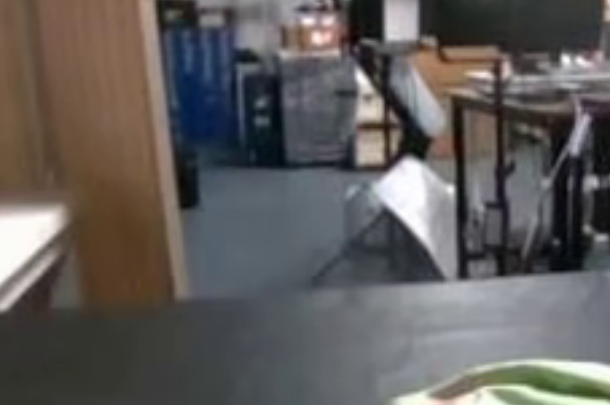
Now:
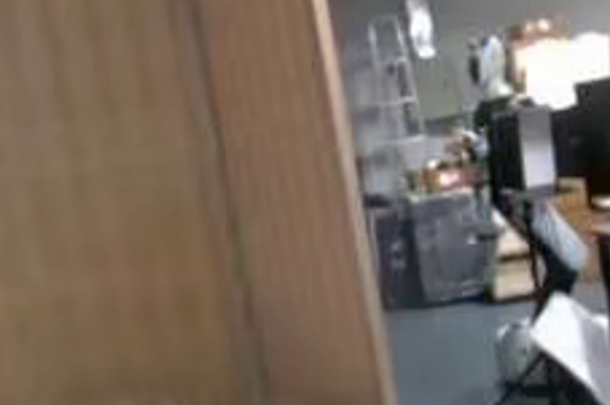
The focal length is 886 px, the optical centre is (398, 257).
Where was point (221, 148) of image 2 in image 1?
out of view
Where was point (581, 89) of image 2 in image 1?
out of view
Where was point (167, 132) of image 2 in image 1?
out of view
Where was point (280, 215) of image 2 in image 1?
out of view
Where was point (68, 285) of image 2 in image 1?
out of view
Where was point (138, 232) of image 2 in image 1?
out of view
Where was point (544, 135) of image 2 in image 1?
out of view
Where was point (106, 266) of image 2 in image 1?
out of view
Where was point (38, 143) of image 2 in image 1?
out of view
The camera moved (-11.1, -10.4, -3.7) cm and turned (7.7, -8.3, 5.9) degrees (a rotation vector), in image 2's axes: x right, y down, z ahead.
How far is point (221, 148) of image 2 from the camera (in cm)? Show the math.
Match in image 1: out of view, so can't triangulate
Estimated depth ≈ 146.1 cm
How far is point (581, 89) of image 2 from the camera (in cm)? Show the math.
Match in image 1: out of view, so can't triangulate
Estimated depth ≈ 236.9 cm
